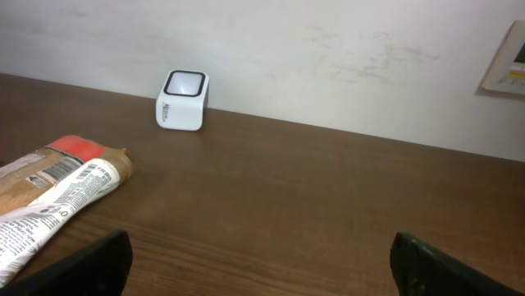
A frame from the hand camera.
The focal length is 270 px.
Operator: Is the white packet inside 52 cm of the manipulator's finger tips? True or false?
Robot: true
